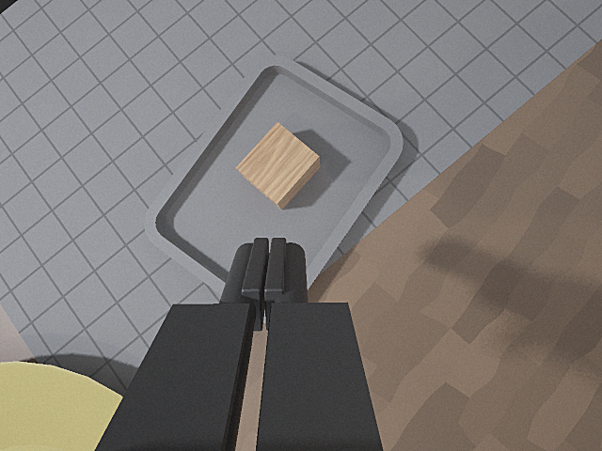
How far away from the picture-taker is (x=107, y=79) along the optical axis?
0.862 ft

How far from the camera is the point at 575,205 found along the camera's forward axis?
0.225 m

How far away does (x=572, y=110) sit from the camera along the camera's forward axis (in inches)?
9.19

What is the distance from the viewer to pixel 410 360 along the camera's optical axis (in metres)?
0.221

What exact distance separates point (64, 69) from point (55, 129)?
47 millimetres

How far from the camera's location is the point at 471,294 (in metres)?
0.223

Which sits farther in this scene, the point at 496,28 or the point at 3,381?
the point at 496,28

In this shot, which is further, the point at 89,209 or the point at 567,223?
the point at 89,209

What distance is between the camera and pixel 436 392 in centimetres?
21.8

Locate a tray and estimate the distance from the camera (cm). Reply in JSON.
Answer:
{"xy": [240, 211], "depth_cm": 23.9}

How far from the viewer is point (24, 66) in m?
0.270

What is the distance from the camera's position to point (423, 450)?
0.214m

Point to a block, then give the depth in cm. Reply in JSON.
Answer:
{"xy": [279, 165], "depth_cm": 21.7}

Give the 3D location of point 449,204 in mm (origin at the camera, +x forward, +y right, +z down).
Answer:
(232, 97, -14)

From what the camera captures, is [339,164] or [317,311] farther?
[339,164]

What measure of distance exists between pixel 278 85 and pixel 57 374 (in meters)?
0.232

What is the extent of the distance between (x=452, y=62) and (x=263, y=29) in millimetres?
136

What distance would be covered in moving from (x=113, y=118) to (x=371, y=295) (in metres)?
0.222

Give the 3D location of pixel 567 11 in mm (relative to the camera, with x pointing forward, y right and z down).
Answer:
(242, 183, -147)
